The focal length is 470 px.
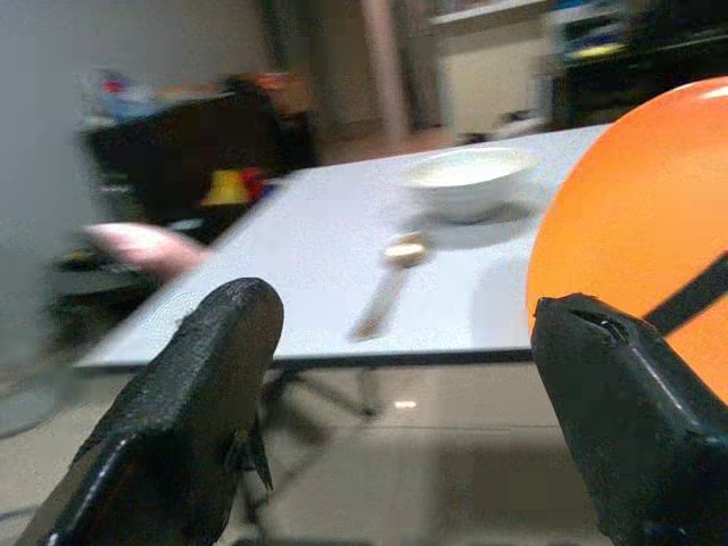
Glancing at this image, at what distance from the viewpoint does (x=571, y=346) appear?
3.36 inches

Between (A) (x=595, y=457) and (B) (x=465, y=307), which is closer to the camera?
(A) (x=595, y=457)

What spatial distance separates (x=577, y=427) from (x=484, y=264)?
39.6 centimetres

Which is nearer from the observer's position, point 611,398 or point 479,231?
point 611,398

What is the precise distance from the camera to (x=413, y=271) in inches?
19.08

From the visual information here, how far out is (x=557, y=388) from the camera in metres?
0.090

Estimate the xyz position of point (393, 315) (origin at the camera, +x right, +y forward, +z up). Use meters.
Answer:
(0.018, 0.419, -0.039)

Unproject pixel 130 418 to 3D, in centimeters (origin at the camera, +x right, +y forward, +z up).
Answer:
(-3.1, 5.9, -1.9)

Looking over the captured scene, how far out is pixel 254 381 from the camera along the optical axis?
83 mm

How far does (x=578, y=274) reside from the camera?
0.299 m

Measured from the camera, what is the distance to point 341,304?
1.492 ft

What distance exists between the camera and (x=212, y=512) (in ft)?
0.223

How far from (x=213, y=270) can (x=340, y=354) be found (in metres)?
0.296

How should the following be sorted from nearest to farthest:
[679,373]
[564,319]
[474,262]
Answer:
[679,373] < [564,319] < [474,262]

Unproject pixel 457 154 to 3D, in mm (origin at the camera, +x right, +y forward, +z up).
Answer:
(117, 642, 163)

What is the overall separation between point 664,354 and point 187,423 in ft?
0.226

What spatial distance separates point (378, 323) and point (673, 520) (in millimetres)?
352

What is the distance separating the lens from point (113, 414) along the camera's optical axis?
0.199 ft

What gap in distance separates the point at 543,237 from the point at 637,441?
27.0 centimetres

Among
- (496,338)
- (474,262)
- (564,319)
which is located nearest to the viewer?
(564,319)

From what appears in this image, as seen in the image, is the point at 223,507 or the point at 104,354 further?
the point at 104,354

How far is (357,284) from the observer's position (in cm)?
48.4
